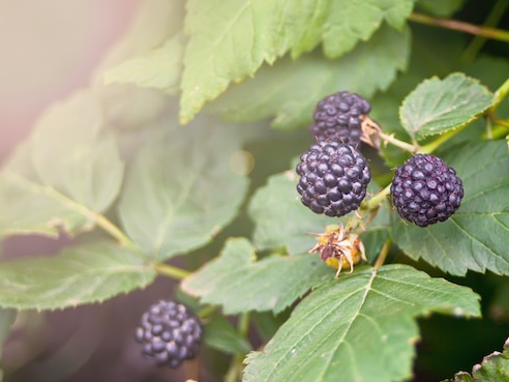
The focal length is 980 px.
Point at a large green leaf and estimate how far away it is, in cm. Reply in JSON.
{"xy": [504, 217], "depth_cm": 26.5}
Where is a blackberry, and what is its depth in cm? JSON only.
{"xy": [332, 178], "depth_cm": 25.5}
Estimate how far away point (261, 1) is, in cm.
29.9
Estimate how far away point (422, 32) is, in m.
0.381
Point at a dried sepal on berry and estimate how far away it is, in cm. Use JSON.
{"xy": [339, 247], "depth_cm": 26.6}
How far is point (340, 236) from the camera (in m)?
0.267
